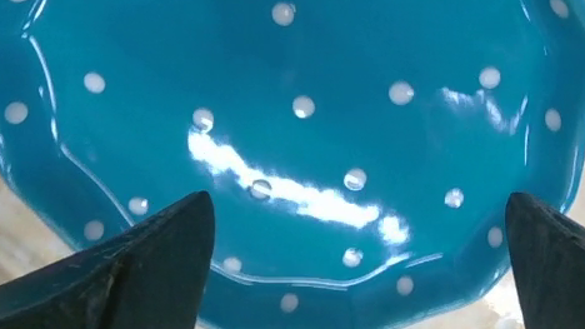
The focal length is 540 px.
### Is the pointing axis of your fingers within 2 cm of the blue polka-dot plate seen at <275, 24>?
No.

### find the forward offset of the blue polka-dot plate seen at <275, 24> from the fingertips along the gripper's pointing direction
0.054 m.

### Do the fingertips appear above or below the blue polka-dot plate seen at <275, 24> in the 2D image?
Below.

